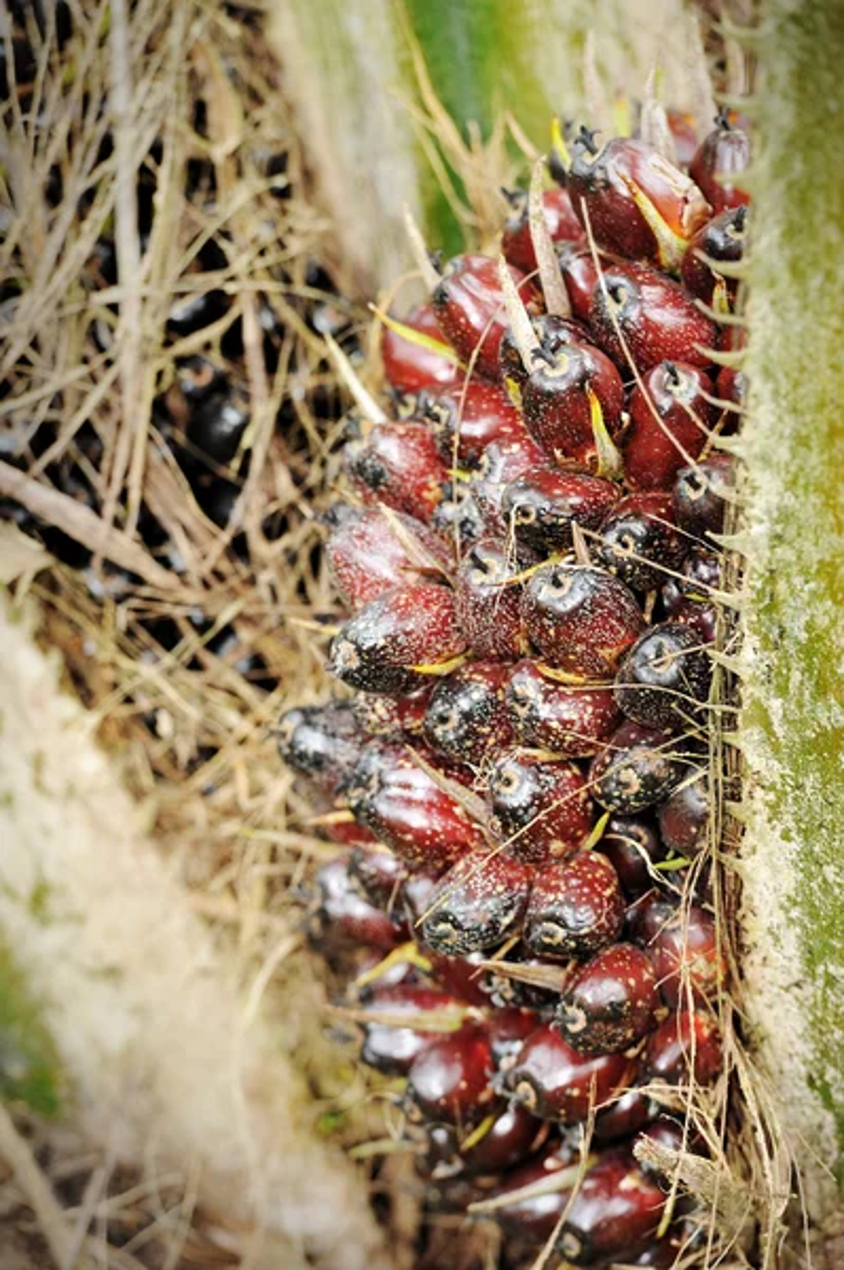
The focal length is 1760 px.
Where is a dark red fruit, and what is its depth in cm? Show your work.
Position in the image: (635, 200)
Opposite edges: (572, 149), (686, 242)
Span in the image = sqrt((686 - 572)^2 + (242 - 149)^2) = 147 px
Physical span: about 3.9 cm
Depth = focal length * physical span / span in the image = 1760 * 3.9 / 147 = 46.7 cm
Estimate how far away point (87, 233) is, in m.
0.62
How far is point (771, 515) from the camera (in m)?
0.41
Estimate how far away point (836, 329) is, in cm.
39.0
